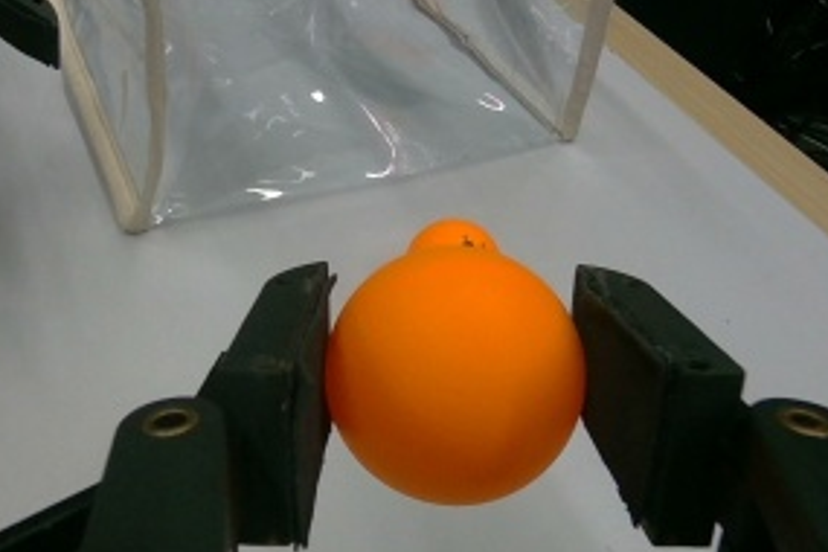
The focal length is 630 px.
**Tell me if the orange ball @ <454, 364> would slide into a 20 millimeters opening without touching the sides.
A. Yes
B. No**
B.

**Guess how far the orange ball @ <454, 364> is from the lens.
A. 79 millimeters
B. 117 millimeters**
A.

